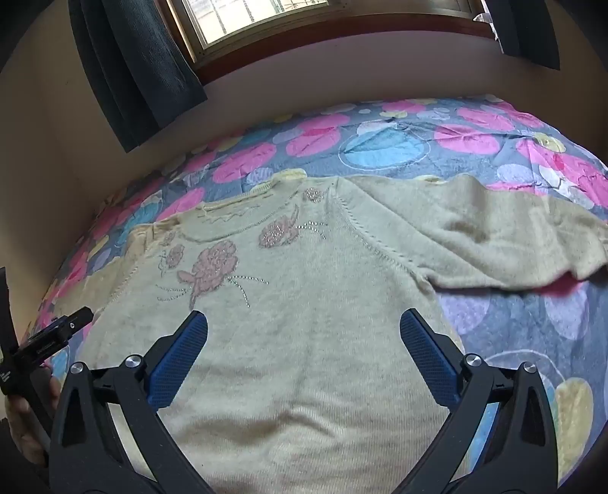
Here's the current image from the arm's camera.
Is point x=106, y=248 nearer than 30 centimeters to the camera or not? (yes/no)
no

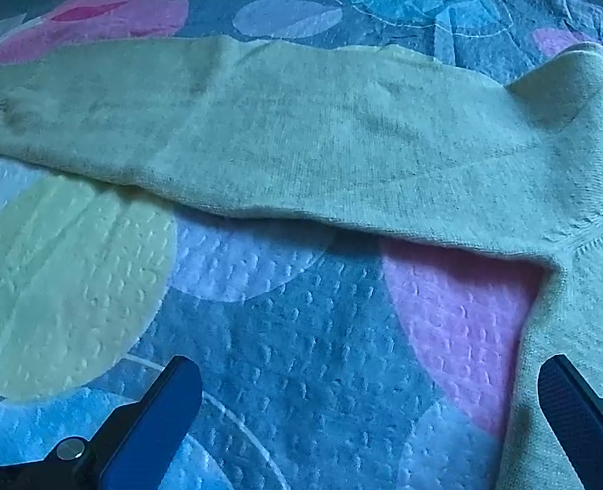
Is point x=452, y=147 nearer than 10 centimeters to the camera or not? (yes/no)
no

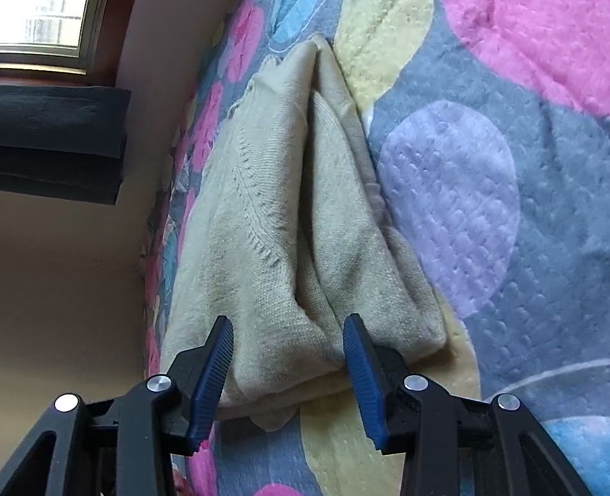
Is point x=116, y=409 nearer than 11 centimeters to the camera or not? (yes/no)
yes

